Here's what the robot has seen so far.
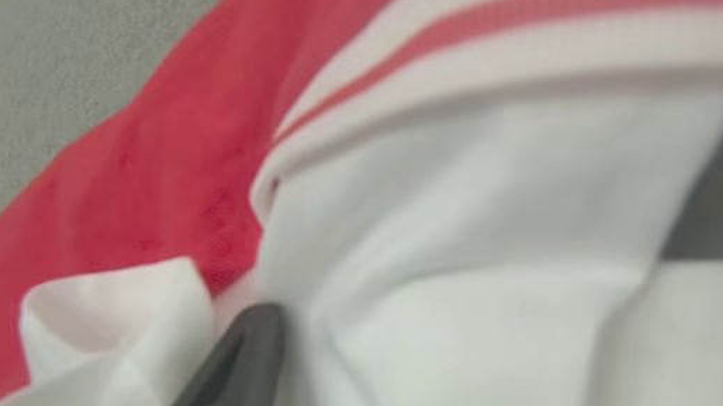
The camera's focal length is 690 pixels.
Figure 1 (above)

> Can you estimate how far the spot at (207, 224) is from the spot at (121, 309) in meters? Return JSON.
{"value_m": 0.022}
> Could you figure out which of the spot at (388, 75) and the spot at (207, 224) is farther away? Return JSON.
{"value": "spot at (207, 224)"}
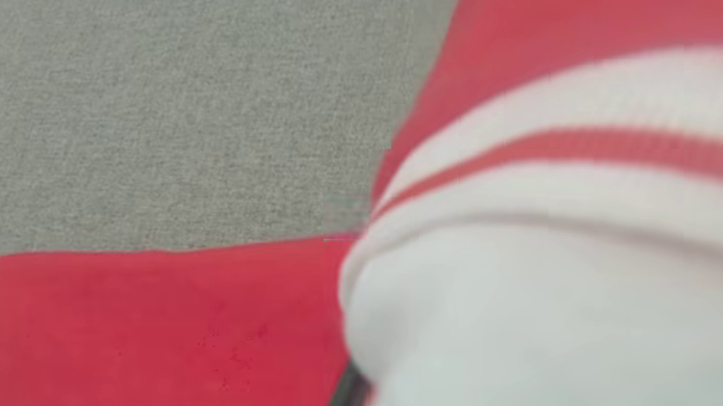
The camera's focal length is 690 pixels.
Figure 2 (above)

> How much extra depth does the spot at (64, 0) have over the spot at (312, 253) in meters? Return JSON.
{"value_m": 0.150}
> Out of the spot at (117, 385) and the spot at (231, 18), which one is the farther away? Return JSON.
{"value": "spot at (231, 18)"}
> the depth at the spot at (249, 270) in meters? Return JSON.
{"value_m": 0.196}
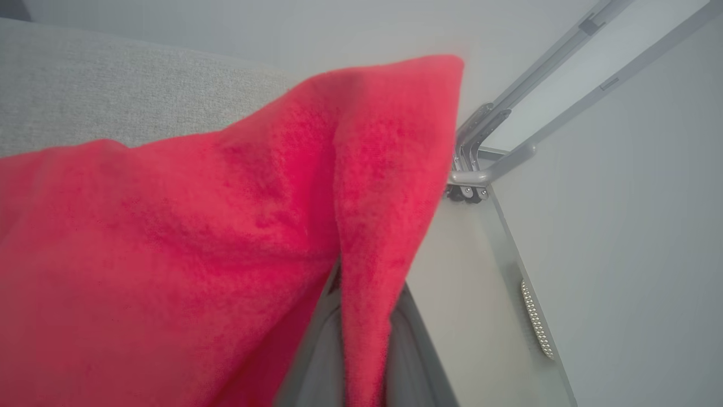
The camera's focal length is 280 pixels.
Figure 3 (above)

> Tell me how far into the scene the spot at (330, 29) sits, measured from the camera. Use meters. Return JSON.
{"value_m": 0.464}
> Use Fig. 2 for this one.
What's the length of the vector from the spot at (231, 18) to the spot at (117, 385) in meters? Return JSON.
{"value_m": 0.147}
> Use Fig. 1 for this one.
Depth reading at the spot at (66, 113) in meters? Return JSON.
{"value_m": 0.226}
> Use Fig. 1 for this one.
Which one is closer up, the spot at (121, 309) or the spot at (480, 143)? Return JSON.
{"value": "spot at (480, 143)"}
